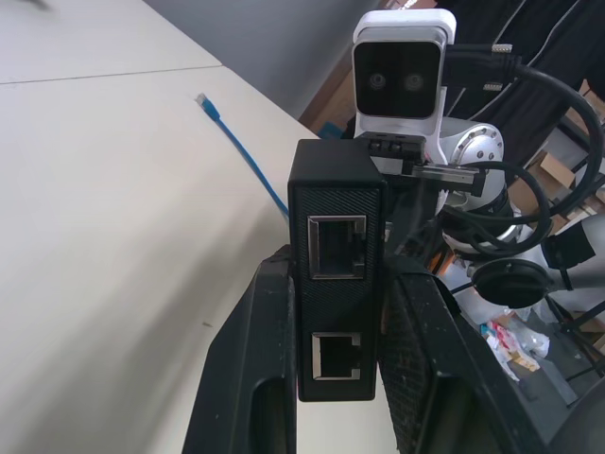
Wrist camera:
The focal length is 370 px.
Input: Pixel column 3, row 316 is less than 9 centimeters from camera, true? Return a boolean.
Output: False
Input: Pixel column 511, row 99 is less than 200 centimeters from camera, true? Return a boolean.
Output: True
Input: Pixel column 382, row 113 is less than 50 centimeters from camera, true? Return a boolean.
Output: True
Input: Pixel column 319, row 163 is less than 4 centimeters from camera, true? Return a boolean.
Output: False
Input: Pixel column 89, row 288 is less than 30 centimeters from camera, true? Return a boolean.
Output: True
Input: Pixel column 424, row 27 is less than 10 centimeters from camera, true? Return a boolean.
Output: False
